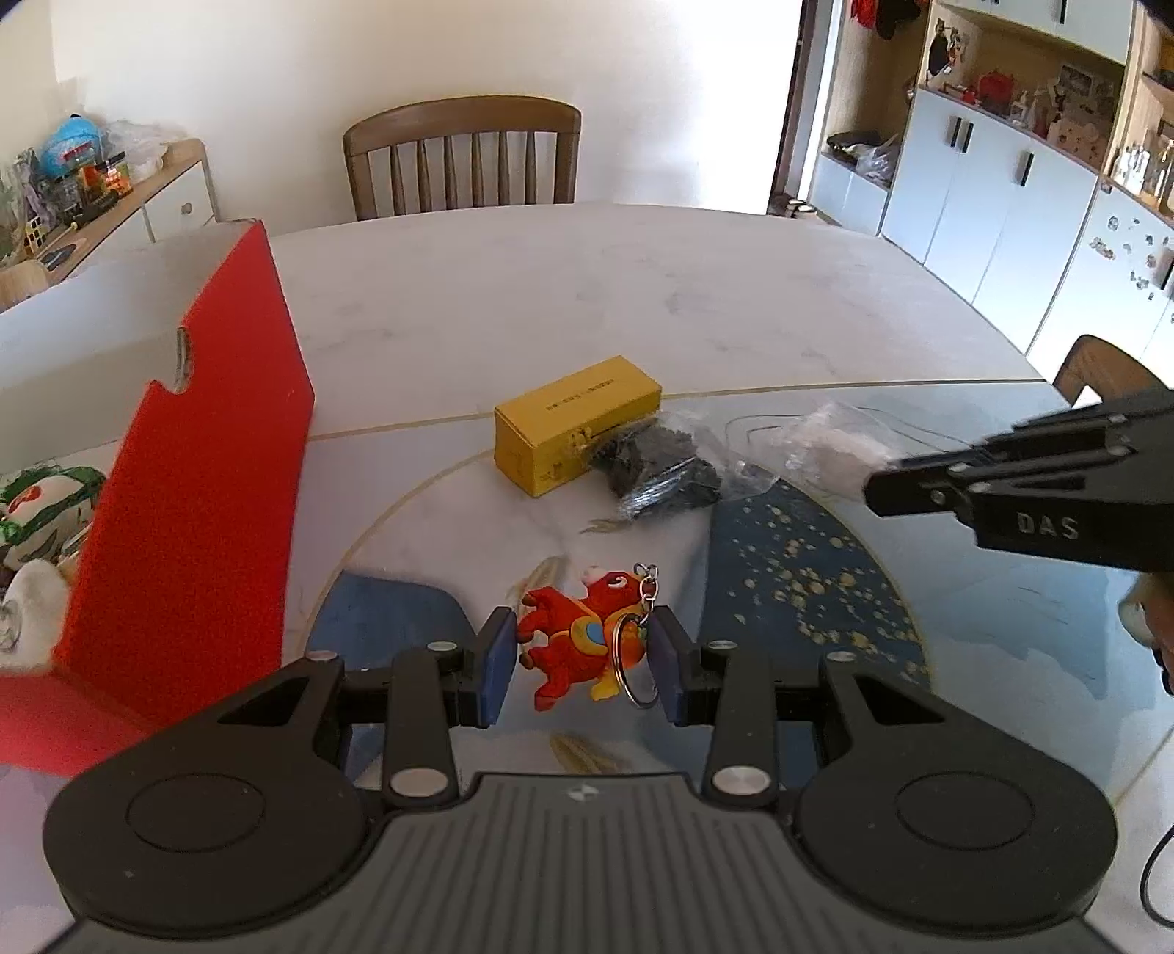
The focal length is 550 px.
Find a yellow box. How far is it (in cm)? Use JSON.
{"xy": [577, 423], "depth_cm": 22.5}
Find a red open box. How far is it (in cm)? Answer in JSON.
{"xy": [197, 497], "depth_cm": 13.5}
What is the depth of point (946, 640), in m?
0.196
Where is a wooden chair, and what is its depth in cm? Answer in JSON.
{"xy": [462, 115], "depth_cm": 85.7}
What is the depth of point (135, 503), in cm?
10.0
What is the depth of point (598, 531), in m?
0.229
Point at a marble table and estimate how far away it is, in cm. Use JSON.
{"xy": [587, 292], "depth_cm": 36.3}
